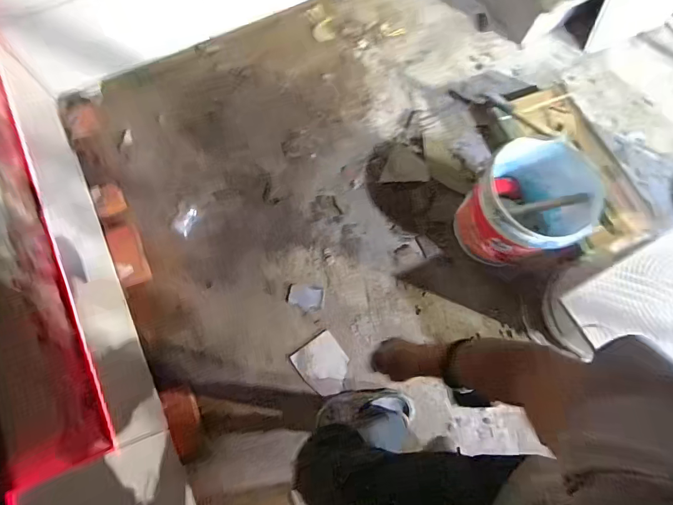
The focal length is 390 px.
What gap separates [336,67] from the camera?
5.302 feet

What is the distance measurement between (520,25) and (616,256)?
3.954 feet

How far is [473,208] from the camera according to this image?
4.446ft

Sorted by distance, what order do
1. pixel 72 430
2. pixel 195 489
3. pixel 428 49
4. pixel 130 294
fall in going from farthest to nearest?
pixel 428 49
pixel 130 294
pixel 195 489
pixel 72 430

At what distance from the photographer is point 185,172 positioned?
1.48m

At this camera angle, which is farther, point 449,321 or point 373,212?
point 373,212

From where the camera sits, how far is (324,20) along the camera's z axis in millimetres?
1637

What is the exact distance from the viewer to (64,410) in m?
0.77

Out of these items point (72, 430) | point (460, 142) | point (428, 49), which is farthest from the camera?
point (428, 49)

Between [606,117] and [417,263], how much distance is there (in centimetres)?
106.5

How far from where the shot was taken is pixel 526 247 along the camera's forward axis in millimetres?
1093

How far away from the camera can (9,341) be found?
71.0 cm

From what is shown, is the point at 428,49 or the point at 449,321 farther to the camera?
the point at 428,49

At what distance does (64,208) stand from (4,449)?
28.42 inches

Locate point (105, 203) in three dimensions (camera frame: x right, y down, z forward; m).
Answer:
(-0.831, -0.176, 1.406)

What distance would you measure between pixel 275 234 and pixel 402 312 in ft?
1.72

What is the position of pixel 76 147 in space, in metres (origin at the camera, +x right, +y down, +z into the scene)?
(-1.030, -0.418, 1.552)

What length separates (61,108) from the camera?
5.072ft

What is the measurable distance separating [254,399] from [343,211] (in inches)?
27.96

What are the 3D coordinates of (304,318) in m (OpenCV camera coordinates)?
(-0.105, 0.218, 1.286)

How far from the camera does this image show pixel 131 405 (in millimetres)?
995

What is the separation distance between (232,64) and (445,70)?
903 mm

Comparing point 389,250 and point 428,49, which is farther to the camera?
point 428,49
